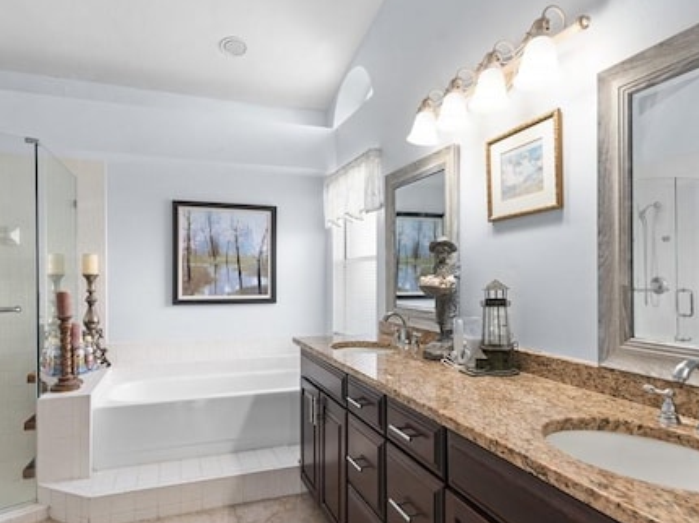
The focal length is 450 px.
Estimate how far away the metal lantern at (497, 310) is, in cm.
165.7
